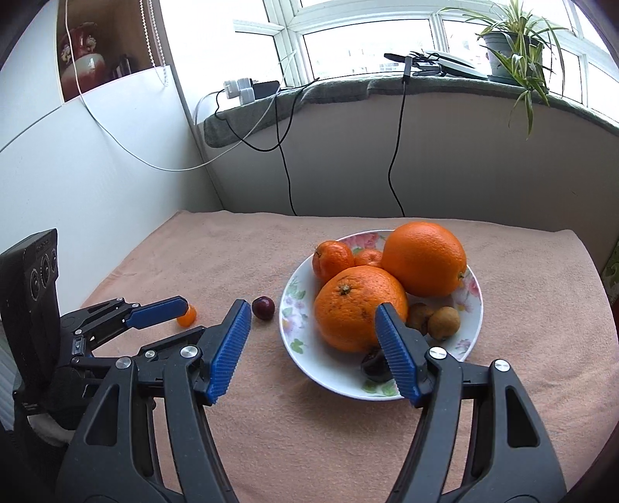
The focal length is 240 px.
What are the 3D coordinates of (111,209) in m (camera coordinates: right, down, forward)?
(-0.424, -0.073, 0.370)

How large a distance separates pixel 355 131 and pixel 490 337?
382mm

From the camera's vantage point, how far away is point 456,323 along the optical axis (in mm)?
147

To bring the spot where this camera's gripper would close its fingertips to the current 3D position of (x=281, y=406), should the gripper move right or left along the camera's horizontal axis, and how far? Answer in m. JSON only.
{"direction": "left", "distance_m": 0.024}

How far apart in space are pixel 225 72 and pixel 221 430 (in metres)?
0.849

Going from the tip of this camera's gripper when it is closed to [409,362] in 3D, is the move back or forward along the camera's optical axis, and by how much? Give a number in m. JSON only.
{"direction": "back", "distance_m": 0.059}

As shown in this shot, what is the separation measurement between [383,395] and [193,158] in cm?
66.0

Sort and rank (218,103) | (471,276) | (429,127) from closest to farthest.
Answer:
1. (471,276)
2. (429,127)
3. (218,103)

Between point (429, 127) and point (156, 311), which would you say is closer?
point (156, 311)

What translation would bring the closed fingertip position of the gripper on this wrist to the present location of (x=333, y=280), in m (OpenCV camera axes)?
(0.016, -0.008, 0.056)

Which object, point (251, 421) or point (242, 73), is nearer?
point (251, 421)

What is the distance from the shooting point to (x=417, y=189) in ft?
1.356

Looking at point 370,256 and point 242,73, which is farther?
point 242,73

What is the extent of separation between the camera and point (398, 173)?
1.347 feet

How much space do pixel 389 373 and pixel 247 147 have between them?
0.520 metres

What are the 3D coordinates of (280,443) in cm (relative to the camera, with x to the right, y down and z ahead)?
(-2.3, 15.0, 13.2)

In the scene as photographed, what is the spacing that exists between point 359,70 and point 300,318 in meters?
1.212

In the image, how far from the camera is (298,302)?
0.216 metres

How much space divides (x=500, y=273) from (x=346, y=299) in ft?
0.621

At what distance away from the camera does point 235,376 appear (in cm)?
18.7

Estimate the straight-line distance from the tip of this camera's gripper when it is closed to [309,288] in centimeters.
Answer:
10.1

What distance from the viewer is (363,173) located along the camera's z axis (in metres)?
0.438

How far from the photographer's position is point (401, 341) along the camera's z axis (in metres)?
0.083

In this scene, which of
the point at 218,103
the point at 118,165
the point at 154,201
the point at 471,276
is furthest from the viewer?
the point at 218,103

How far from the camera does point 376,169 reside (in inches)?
16.65

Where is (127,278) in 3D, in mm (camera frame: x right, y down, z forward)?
(-362, 68, 363)

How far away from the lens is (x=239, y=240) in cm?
36.7
